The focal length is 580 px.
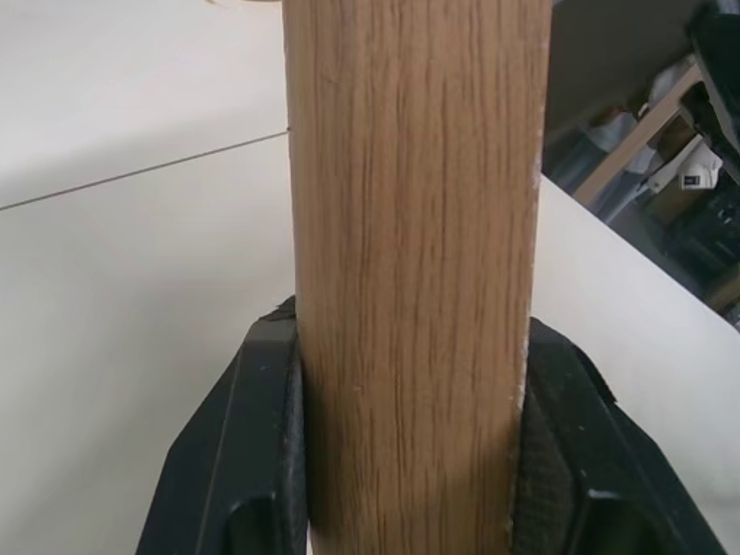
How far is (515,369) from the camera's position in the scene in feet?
0.23

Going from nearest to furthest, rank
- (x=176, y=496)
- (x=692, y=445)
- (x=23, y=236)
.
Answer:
(x=176, y=496), (x=23, y=236), (x=692, y=445)

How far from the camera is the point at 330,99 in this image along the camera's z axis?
67 mm

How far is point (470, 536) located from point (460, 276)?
0.113 ft

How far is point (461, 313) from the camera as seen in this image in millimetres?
69

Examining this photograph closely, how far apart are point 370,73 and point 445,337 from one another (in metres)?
0.03

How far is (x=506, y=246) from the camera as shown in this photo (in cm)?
6.9

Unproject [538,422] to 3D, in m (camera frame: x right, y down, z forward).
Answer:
(0.020, 0.017, 0.070)

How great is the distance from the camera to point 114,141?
0.27m

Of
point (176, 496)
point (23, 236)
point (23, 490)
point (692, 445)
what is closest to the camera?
point (176, 496)

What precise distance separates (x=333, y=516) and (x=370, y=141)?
0.163 ft

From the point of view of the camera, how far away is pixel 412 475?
0.07 meters

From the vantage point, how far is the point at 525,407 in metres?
0.07

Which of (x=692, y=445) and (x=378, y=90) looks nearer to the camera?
(x=378, y=90)

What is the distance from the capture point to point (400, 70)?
0.07m

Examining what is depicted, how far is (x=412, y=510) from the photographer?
0.07 metres

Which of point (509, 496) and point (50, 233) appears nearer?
point (509, 496)

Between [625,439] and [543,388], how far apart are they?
11 mm

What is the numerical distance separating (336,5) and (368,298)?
0.112ft

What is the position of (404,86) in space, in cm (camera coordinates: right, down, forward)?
(0.4, -2.2, 6.5)

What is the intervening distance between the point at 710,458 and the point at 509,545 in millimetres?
354

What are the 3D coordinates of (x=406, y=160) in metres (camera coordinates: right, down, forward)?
(0.004, -0.013, 0.066)
